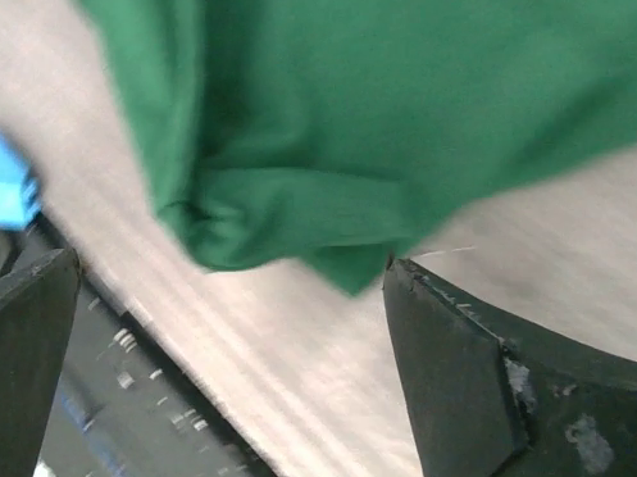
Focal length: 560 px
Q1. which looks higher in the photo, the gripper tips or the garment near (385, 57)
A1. the garment near (385, 57)

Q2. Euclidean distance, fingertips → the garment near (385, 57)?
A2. ~110 mm

